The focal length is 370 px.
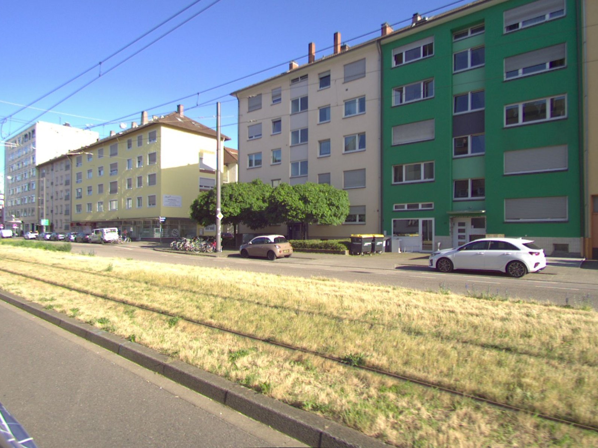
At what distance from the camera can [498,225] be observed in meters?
23.0

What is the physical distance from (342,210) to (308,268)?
33.8ft

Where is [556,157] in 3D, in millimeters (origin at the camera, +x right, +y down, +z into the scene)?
(14443, -3627, 21242)

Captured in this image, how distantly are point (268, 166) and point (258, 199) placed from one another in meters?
4.94

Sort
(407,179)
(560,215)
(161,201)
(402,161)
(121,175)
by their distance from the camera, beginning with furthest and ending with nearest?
(121,175) → (161,201) → (407,179) → (402,161) → (560,215)

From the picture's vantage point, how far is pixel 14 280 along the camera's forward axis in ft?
30.6

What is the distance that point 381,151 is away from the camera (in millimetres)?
27955

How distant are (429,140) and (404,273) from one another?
45.1ft

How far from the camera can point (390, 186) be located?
90.1 ft

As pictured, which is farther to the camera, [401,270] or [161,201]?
[161,201]

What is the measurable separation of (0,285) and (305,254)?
59.5ft

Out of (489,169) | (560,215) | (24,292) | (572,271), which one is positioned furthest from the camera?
(489,169)

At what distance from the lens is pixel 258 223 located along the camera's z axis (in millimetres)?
31529

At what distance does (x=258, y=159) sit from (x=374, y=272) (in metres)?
24.5

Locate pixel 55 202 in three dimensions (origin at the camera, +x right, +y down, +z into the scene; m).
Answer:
(-48.46, -4.15, 73.07)

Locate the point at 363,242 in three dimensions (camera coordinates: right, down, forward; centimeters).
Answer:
(408, 112, 2375)

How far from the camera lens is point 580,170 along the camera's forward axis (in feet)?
67.0

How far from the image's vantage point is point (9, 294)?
769 cm

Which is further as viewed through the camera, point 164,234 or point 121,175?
point 121,175

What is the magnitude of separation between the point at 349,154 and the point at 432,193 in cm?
740

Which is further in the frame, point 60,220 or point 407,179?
point 60,220

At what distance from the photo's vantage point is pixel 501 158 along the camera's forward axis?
75.2 feet

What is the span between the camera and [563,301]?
820 centimetres
